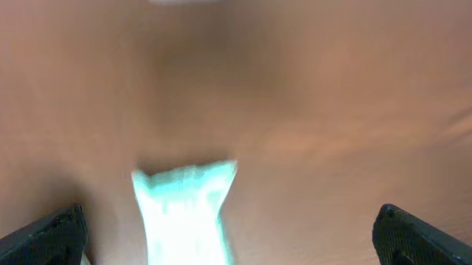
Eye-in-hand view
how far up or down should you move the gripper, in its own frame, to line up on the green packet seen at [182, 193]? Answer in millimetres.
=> Go 123 millimetres down.
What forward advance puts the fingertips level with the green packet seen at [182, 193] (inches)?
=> 6.1 inches more.
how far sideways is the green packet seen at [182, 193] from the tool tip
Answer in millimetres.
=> Roughly 42 millimetres to the left.
